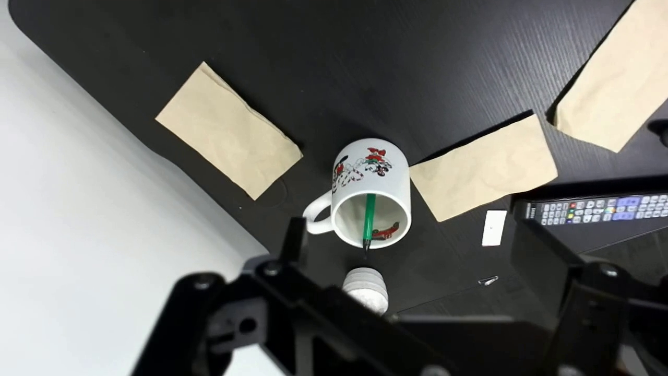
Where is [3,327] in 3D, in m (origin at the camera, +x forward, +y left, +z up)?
(0.377, 0.327, -0.136)

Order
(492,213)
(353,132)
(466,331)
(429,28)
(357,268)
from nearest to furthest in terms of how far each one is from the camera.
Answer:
1. (466,331)
2. (429,28)
3. (353,132)
4. (492,213)
5. (357,268)

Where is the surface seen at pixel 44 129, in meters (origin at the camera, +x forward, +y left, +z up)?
(0.476, 0.363, 0.074)

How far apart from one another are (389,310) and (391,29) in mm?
510

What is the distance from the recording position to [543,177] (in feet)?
1.678

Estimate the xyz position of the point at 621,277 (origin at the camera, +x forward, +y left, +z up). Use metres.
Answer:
(0.113, -0.084, -0.026)

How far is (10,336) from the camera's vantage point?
0.379 metres

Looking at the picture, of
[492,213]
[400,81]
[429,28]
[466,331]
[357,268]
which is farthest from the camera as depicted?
[357,268]

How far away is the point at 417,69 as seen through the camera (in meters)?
0.433

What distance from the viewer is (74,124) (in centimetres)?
51.0

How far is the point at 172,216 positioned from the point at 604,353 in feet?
2.025

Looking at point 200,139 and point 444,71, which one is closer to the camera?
point 444,71

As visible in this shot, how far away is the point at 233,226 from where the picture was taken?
65.8cm

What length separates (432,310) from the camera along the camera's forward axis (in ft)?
2.360

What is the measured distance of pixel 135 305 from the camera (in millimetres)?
508

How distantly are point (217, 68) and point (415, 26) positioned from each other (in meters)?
0.227

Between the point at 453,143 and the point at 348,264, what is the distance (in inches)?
10.86

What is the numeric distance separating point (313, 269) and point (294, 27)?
0.397 m

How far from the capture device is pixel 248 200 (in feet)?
1.833

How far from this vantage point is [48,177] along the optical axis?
463 mm

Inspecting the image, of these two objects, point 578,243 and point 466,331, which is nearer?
point 466,331

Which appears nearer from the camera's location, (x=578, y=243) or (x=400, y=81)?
(x=400, y=81)

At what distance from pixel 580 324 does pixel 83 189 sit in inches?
22.20
